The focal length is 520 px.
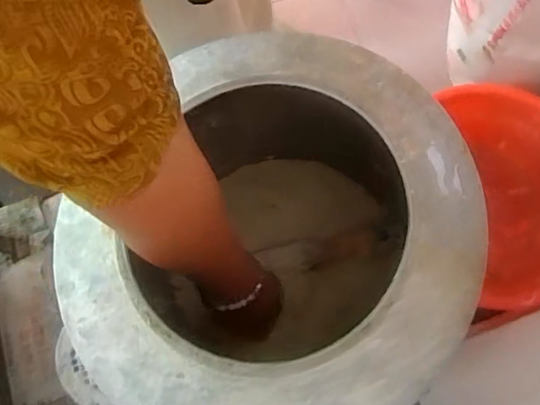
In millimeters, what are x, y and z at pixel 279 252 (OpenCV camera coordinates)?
(18, 65, 718)

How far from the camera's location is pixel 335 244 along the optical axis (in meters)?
0.743

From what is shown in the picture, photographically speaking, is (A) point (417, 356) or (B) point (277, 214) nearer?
(A) point (417, 356)

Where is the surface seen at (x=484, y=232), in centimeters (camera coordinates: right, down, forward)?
(18.0, 2.5, 41.6)

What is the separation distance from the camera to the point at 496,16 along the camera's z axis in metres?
0.918

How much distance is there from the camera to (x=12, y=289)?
1.208m

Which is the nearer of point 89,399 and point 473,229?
point 473,229

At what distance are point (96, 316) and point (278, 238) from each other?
0.370 meters

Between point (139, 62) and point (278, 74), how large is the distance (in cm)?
20.2

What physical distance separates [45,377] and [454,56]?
111.1 centimetres

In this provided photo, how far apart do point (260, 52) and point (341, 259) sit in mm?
361

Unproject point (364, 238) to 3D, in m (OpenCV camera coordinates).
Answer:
(0.139, 0.050, 0.733)

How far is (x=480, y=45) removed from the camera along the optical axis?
1.011m

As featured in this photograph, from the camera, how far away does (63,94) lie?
24.9 cm

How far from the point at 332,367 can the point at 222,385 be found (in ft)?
0.265

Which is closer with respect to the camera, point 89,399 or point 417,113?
point 417,113

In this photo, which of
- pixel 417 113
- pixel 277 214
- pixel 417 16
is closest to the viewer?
pixel 417 113

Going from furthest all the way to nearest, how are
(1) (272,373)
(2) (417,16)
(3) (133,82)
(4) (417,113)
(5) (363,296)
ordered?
(2) (417,16) > (5) (363,296) > (4) (417,113) > (1) (272,373) > (3) (133,82)

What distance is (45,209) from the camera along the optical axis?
48.05 inches

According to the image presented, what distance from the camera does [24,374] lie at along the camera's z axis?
1.157m

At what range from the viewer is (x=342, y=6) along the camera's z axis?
4.443 ft

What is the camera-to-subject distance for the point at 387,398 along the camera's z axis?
39.5 cm

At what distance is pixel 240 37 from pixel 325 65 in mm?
90
